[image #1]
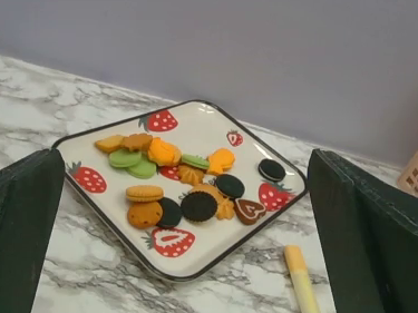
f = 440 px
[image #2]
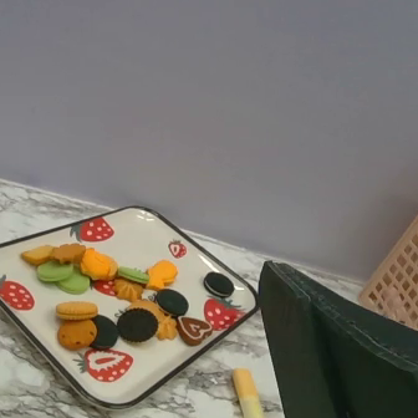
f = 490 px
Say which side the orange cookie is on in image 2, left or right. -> left
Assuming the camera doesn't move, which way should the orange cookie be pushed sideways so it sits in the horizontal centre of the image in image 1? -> right
